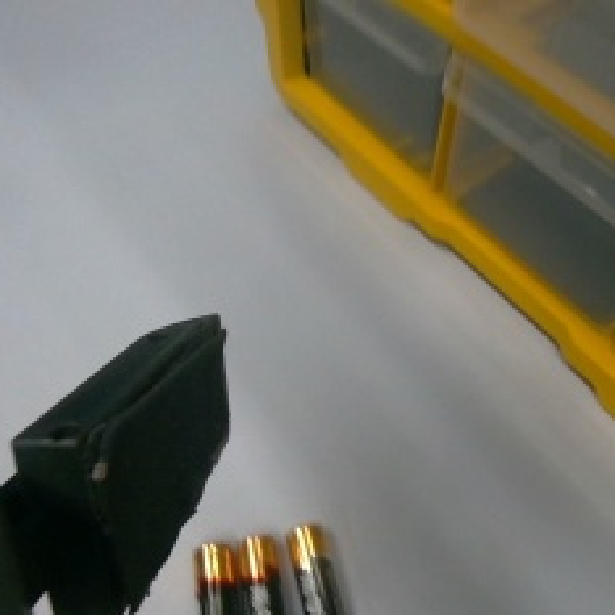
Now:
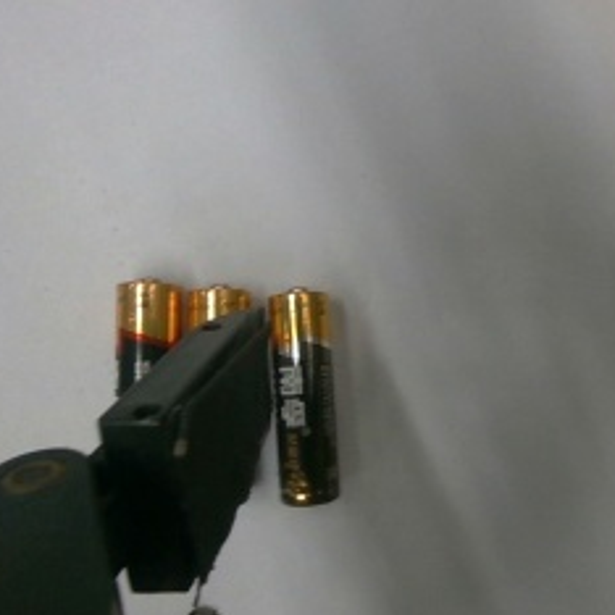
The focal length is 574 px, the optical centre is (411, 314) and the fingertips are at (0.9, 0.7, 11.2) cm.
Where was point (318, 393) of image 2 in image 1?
[327, 588]
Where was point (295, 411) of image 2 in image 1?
[314, 603]
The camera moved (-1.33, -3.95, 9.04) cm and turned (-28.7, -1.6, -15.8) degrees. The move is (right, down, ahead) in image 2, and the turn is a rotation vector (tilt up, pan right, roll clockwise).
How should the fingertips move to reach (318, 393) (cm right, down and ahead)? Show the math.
Match in image 1: (327, 588)
Lens distortion: small
Corrected for the turn = (327, 588) rotated by (28.7, 1.6, 15.8) degrees = (323, 258)
Shift in y = 258 − 393 = -135 px
Pixels from centre = 258 − 314 = -56 px
Depth = (focal length × move down − pixels from centre × move ahead) / shift = (574 × (-3.95) − (-56) × 9.04) / (-135) = (-2267.3 − (-506.24)) / (-135) = -1761.06 / (-135) = 13.0 cm
Right of the camera = (x − centre x) × depth / focal length = (318 − 411) × 13.0 / 574 = -2.1 cm
Down from the camera = (y − centre y) × depth / focal length = (393 − 314) × 13.0 / 574 = 1.8 cm
From the fingertips = (right, down, depth) − fingertips = (-2.1, 1.8, 13.0) − (0.9, 0.7, 11.2) = (-3.0, 1.1, 1.8) cm
Would closing now pinch that exact spot? maybe
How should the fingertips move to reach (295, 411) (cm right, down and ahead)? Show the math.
Match in image 1: (314, 603)
Lens distortion: small
Corrected for the turn = (314, 603) rotated by (28.7, 1.6, 15.8) degrees = (309, 266)
Shift in y = 266 − 411 = -145 px
Pixels from centre = 266 − 314 = -48 px
Depth = (focal length × move down − pixels from centre × move ahead) / shift = (574 × (-3.95) − (-48) × 9.04) / (-145) = (-2267.3 − (-433.92)) / (-145) = -1833.38 / (-145) = 12.6 cm
Right of the camera = (x − centre x) × depth / focal length = (295 − 411) × 12.6 / 574 = -2.5 cm
Down from the camera = (y − centre y) × depth / focal length = (411 − 314) × 12.6 / 574 = 2.1 cm
From the fingertips = (right, down, depth) − fingertips = (-2.5, 2.1, 12.6) − (0.9, 0.7, 11.2) = (-3.4, 1.4, 1.4) cm
Would closing now pinch that exact spot? no
